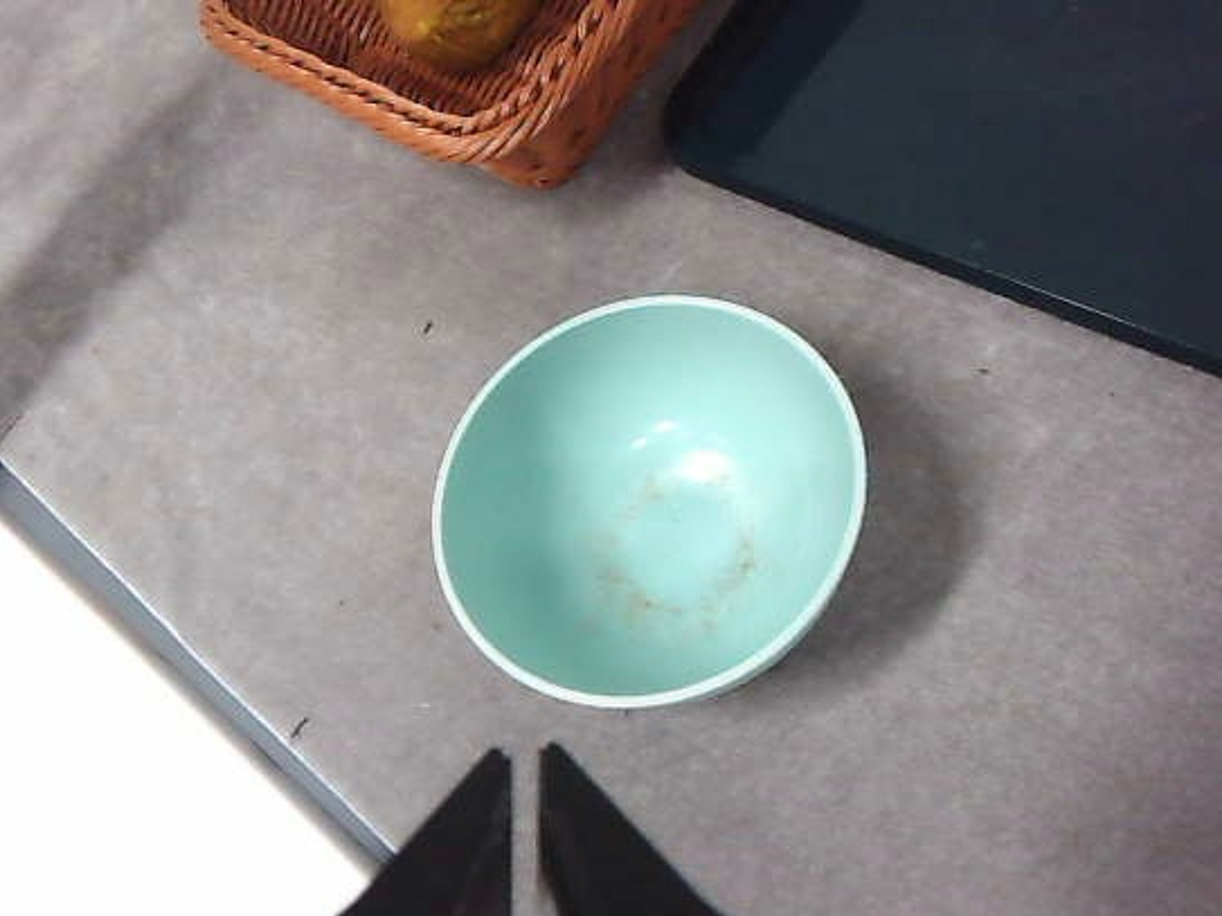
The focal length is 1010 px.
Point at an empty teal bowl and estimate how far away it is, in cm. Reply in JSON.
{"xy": [653, 503], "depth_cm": 32.8}
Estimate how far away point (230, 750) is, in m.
0.36
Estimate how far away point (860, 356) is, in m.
0.32
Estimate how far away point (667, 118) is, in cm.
38.1
